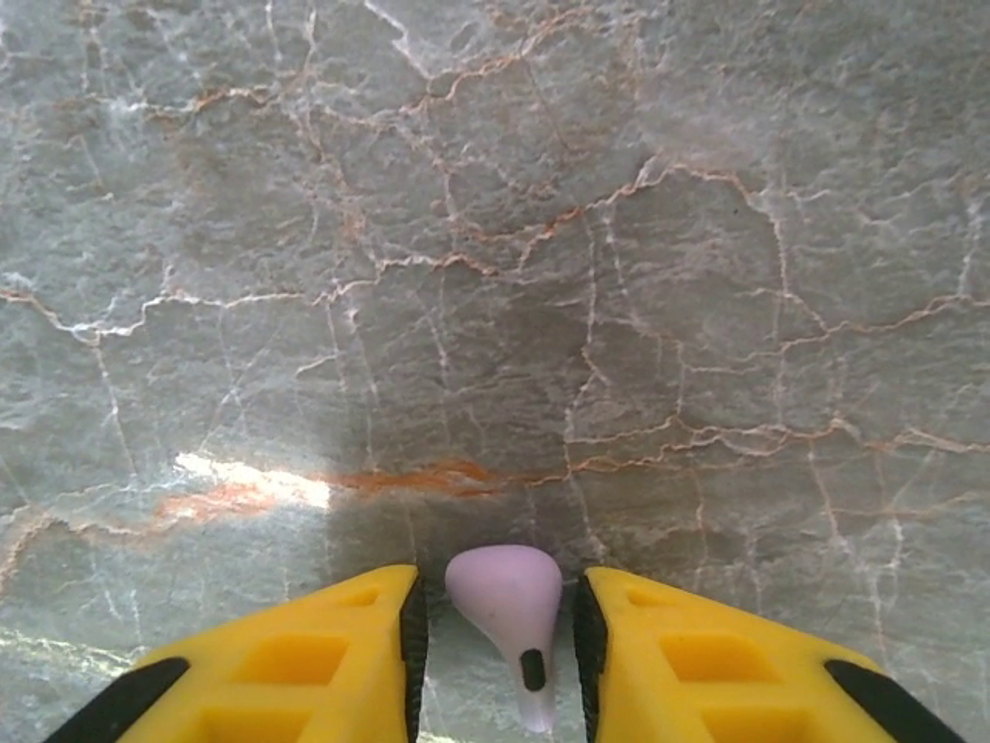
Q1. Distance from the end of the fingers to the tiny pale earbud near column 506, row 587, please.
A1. 8 mm

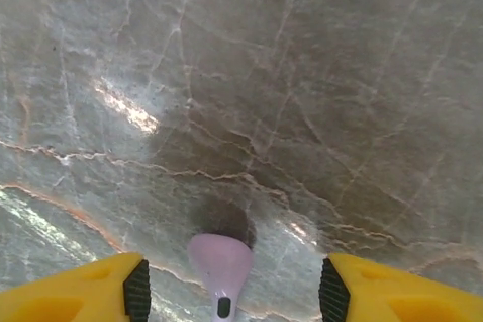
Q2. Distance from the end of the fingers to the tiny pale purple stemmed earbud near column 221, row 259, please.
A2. 4 mm

